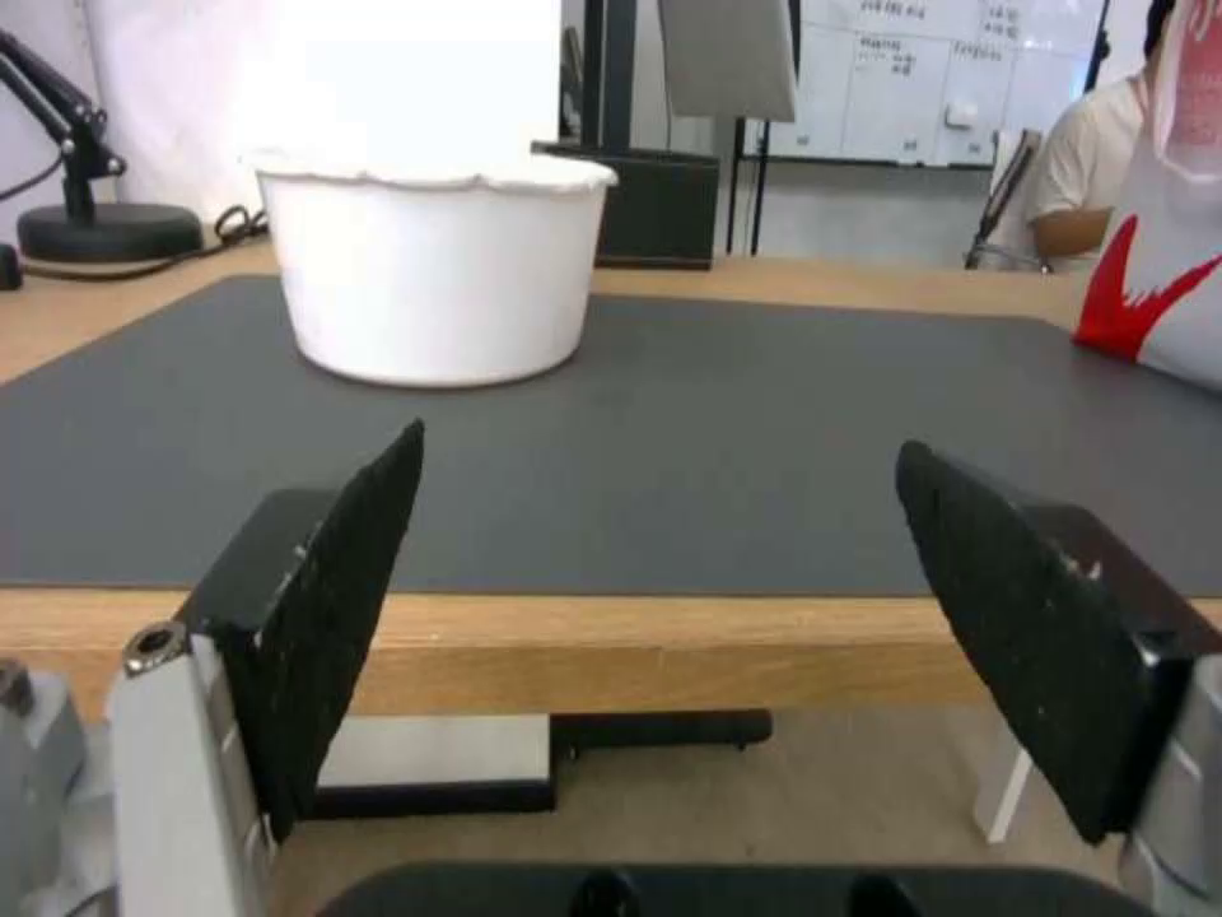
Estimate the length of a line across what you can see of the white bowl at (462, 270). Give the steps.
True size: about 18.6 cm
Opposite edges: (281, 267), (590, 273)
Apparent size = sqrt((590 - 281)^2 + (273 - 267)^2) = 309 px
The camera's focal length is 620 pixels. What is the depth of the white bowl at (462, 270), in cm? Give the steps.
Depth = focal length * true size / apparent size = 620 * 18.6 / 309 = 37.3 cm
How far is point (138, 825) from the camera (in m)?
0.060
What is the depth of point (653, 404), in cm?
38.3
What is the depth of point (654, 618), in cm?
22.8
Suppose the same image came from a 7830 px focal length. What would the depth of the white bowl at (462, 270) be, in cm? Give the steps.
Depth = focal length * true size / apparent size = 7830 * 18.6 / 309 = 471.3 cm
